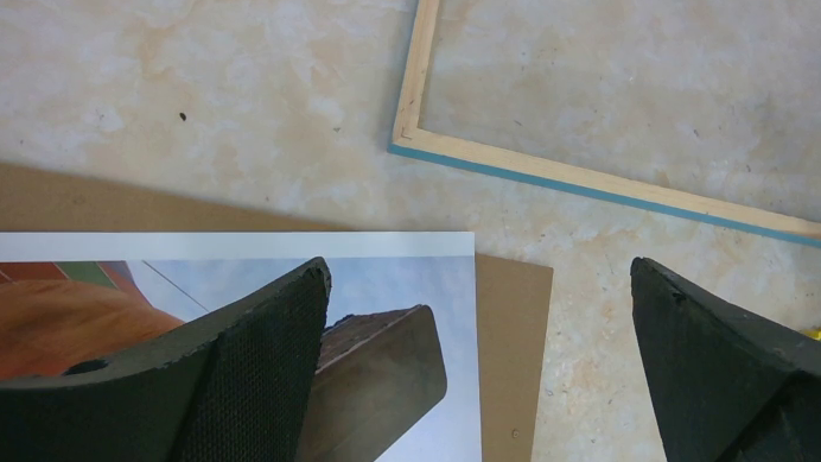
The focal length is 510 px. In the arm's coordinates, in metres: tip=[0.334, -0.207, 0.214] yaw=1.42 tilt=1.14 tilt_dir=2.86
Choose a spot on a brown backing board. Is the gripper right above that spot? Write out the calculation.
Brown backing board: at (23, 198)
Going straight down, the gripper lands at: (401, 307)
Offset right in the image ≈ -0.213 m
Offset up in the image ≈ 0.056 m
Image right, in the arm's axes = (cos(yaw), sin(yaw)) = (cos(1.42), sin(1.42)) = (0.150, 0.989)
Image up, in the arm's axes = (-sin(yaw), cos(yaw)) = (-0.989, 0.150)
Move = offset right · image right + offset up · image up = -0.213 · (0.150, 0.989) + 0.056 · (-0.989, 0.150) = (-0.087, -0.202) m
Target = tip + move = (0.334, -0.207) + (-0.087, -0.202) = (0.247, -0.409) m
Length of the move = √((-0.087)² + (-0.202)²) = 0.220 m
Lined up (within 0.02 m)? 0.220 ≥ 0.02, so no
